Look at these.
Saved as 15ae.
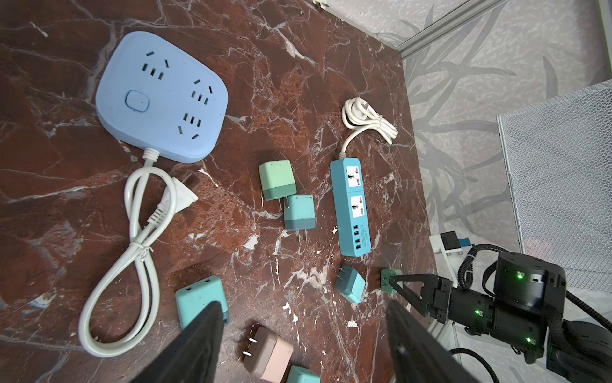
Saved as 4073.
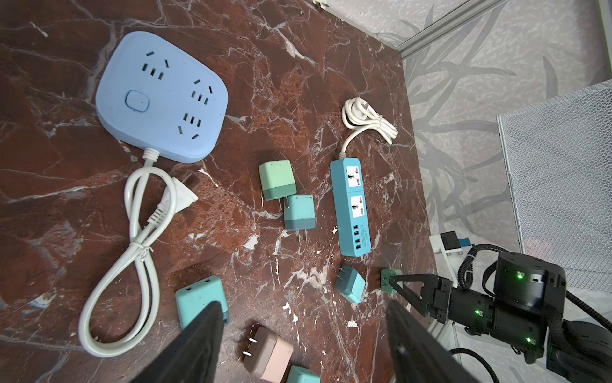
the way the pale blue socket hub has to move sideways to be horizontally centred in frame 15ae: right.
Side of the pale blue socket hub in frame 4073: left.
